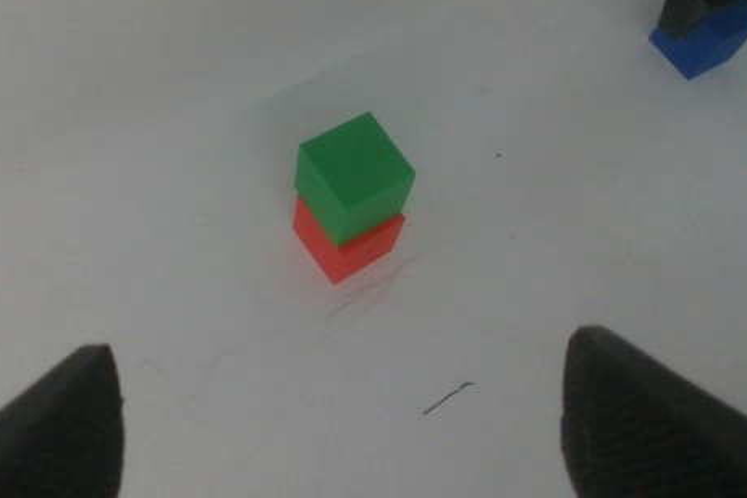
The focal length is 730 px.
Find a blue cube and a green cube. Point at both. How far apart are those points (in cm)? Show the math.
Blue cube: pixel (715, 42), depth ≈ 56.7 cm
Green cube: pixel (354, 173), depth ≈ 40.8 cm
Difference across the image ≈ 30.3 cm
Depth difference = 56.7 − 40.8 = 15.9 cm
Total distance = √(difference across the image² + depth difference²) = √(30.3² + 15.9²) = 34.2 cm
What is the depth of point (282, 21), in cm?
60.8
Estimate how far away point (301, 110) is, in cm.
56.4
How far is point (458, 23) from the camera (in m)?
0.619
